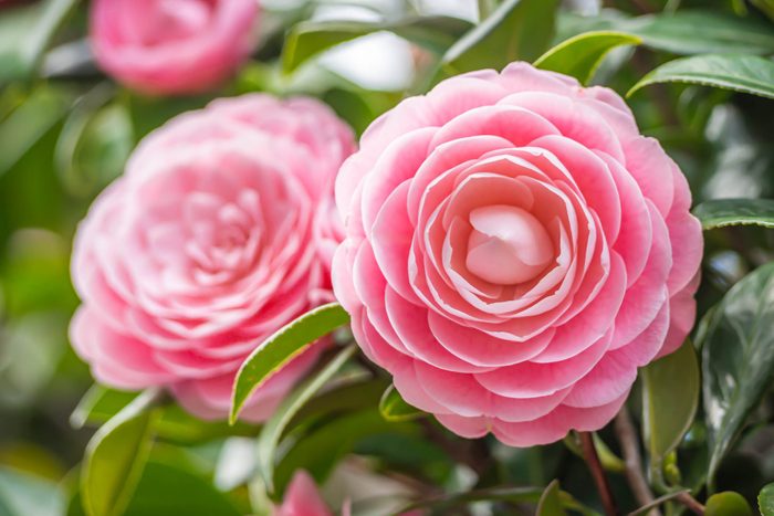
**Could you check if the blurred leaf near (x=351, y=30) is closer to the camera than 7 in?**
no

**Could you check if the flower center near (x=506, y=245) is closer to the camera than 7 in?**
no

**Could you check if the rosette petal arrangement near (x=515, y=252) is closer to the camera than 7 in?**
no

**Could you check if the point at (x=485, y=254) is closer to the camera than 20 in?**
yes

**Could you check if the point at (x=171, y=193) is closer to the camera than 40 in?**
yes

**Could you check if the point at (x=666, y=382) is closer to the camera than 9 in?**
no

